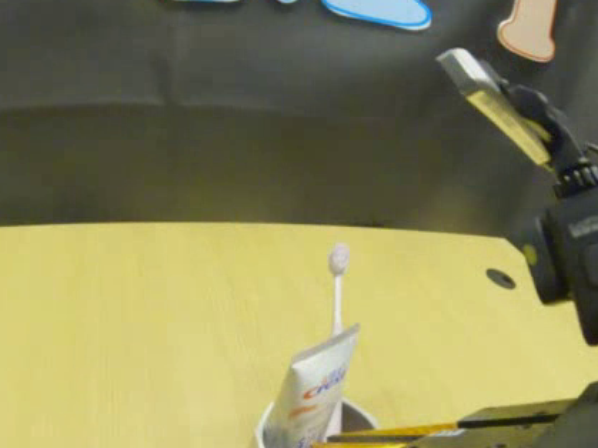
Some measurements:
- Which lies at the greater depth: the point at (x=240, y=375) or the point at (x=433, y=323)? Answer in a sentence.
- It would be the point at (x=433, y=323).
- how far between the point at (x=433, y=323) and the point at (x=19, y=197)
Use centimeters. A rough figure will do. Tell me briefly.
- About 62 cm, straight-line.
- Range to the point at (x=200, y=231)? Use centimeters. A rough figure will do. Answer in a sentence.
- The depth is 69 cm.
